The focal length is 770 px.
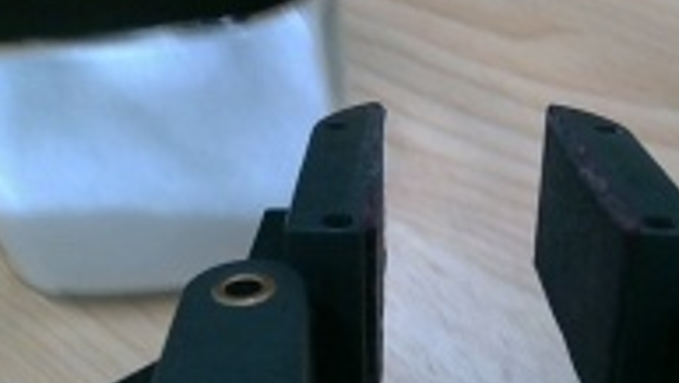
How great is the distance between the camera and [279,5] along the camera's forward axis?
10.8 cm

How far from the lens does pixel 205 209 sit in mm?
140

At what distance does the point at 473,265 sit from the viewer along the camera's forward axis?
0.522 ft

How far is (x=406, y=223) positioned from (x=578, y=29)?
0.085 metres

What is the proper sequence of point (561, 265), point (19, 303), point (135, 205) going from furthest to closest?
point (19, 303)
point (135, 205)
point (561, 265)

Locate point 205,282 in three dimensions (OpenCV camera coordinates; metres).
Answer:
(-0.012, 0.008, 0.073)

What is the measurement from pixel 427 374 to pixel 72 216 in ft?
0.229

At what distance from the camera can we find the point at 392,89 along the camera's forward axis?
19.8 centimetres

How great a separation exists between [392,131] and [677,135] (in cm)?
7.0

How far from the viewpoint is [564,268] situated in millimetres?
90

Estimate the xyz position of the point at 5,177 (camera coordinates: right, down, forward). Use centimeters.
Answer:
(-5.7, -0.3, 13.7)

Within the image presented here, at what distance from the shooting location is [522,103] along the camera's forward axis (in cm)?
19.1

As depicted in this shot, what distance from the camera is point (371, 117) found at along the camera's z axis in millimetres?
99

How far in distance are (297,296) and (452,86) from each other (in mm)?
137

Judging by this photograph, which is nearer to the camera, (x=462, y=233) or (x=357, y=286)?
(x=357, y=286)

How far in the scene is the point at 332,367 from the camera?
0.077 meters

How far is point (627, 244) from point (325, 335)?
3.0 cm

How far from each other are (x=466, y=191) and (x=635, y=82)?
5.9 cm

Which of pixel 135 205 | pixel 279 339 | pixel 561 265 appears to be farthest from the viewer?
pixel 135 205

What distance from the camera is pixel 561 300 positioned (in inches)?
3.59

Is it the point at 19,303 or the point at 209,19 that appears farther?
the point at 19,303

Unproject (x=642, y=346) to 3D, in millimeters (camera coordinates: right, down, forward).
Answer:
(30, 15, 74)

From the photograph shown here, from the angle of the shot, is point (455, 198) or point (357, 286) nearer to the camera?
point (357, 286)
